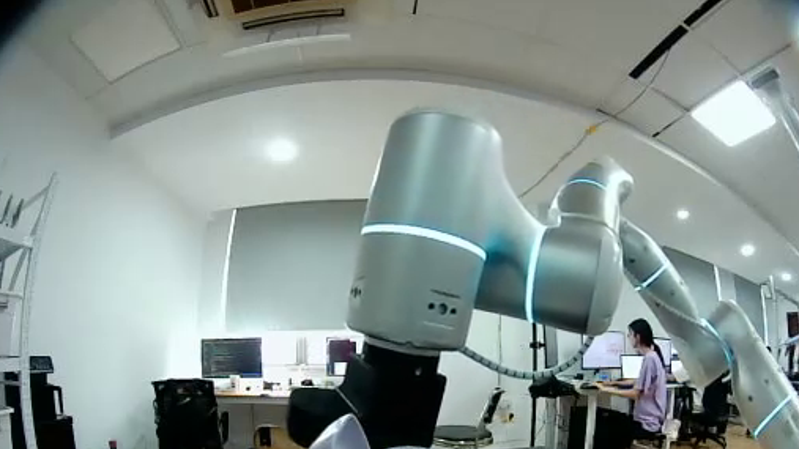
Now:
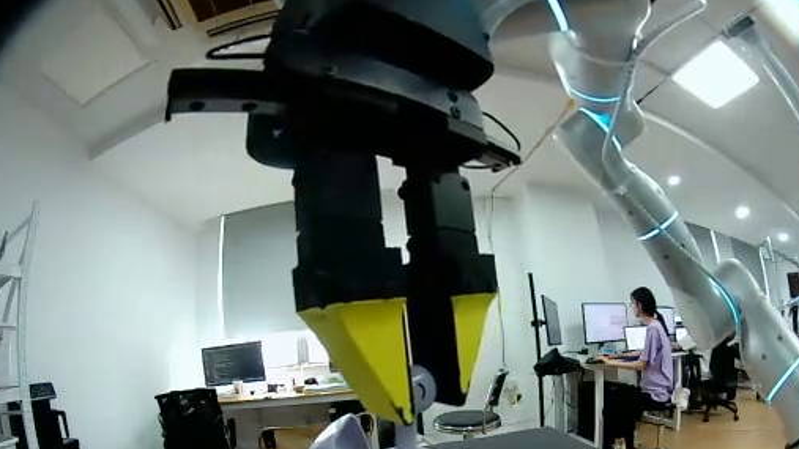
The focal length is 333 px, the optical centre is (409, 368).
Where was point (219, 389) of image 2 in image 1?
[216, 382]
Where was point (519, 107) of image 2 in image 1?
[535, 129]
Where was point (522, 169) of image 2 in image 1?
[535, 191]
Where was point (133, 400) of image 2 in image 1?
[128, 384]
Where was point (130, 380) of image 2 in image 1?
[127, 363]
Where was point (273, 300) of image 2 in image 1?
[276, 298]
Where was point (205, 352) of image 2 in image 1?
[204, 343]
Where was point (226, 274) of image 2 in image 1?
[232, 268]
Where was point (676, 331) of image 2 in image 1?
[672, 363]
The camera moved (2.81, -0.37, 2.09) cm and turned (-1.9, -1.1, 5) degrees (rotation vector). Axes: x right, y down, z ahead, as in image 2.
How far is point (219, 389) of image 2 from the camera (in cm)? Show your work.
In image 1: (216, 382)
Lens distortion: too large to triangulate
Depth ≈ 242.4 cm
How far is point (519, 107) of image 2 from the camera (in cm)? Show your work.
In image 1: (535, 129)
Lens distortion: too large to triangulate
Depth ≈ 155.4 cm
